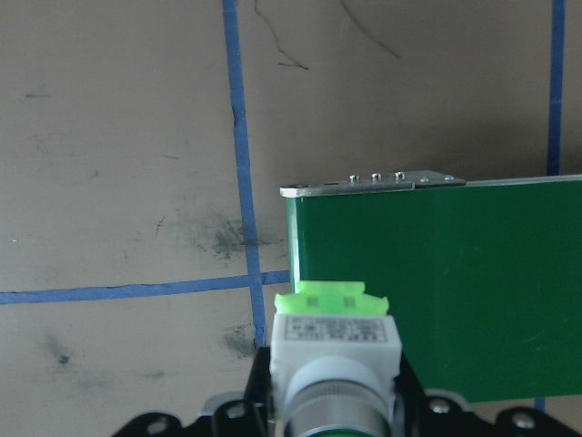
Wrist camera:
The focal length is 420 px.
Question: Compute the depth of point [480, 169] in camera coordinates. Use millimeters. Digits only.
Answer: 332

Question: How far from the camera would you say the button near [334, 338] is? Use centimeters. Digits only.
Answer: 12

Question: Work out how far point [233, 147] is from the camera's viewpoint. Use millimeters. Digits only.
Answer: 322

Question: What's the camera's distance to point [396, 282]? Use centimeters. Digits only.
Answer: 27

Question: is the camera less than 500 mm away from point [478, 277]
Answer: Yes

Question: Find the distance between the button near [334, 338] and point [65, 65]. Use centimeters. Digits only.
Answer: 30

